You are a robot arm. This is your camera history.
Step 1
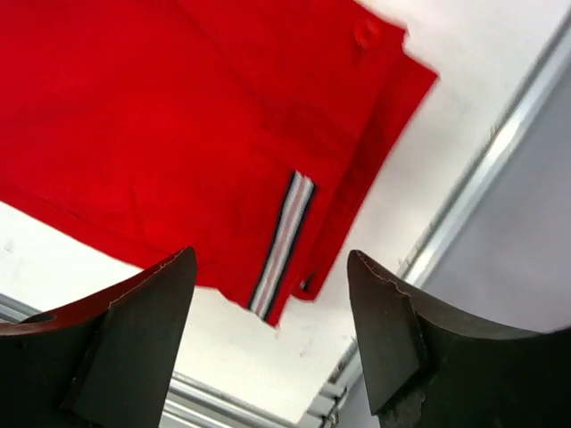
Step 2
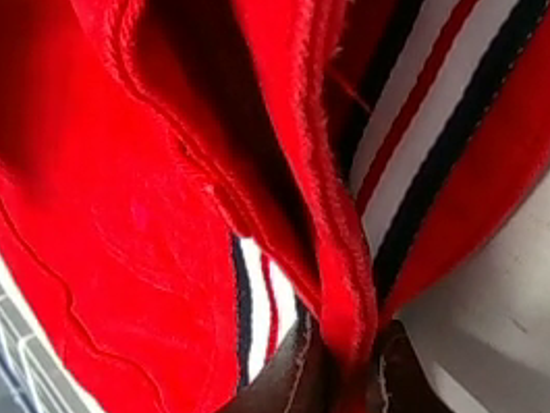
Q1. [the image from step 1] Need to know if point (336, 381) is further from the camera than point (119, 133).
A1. Yes

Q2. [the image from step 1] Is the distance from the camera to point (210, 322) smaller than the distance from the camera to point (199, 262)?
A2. No

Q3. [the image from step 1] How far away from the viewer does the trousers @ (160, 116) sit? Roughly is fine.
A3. 0.24 m

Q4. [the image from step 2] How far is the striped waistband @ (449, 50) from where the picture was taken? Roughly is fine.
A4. 0.11 m

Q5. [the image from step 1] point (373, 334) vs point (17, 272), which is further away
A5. Point (17, 272)

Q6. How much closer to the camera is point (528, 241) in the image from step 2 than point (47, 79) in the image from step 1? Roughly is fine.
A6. 0.12 m

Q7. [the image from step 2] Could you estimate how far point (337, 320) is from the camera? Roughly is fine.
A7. 0.12 m

